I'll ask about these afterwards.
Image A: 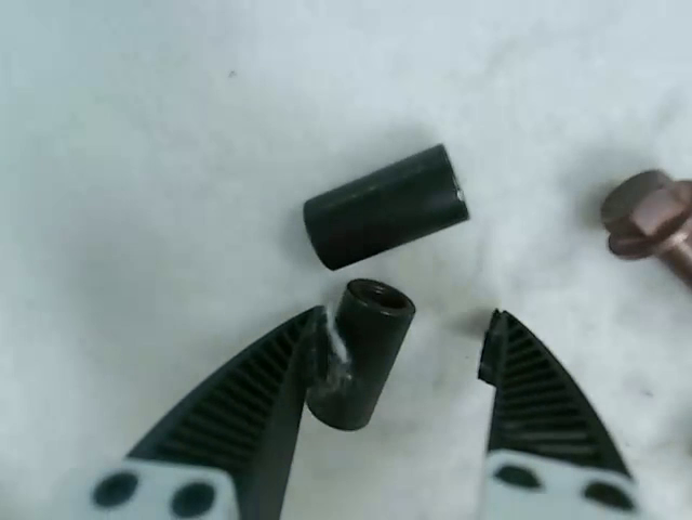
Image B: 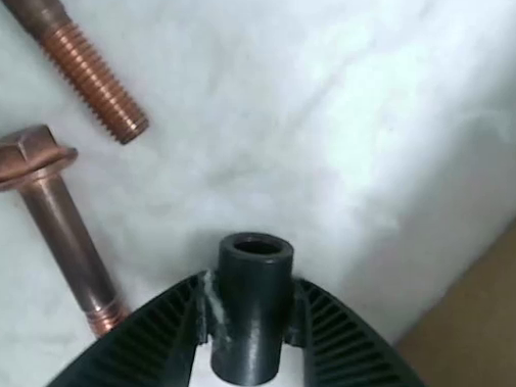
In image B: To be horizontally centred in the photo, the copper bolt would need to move right.
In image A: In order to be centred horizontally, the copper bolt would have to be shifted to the left.
